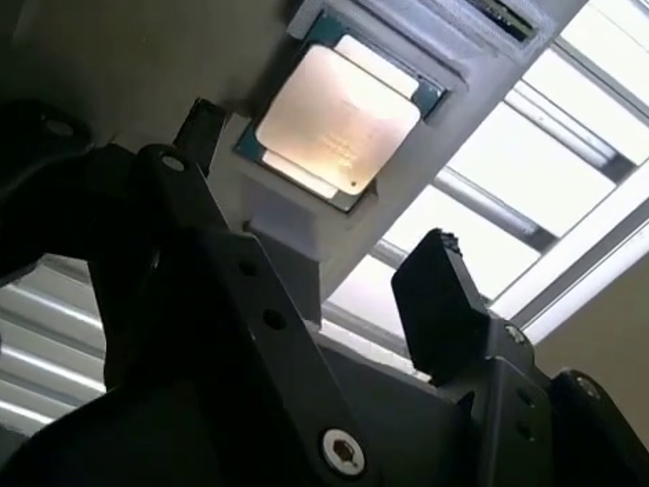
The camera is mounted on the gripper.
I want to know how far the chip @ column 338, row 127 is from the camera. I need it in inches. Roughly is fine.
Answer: approximately 7 inches
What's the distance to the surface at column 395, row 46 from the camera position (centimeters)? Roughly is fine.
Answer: approximately 16 centimeters
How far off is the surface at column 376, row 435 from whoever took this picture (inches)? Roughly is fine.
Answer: approximately 3 inches
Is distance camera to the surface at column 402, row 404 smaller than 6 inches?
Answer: yes
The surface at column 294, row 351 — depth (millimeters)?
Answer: approximately 74 millimeters
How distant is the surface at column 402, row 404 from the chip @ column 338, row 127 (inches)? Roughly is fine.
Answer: approximately 4 inches
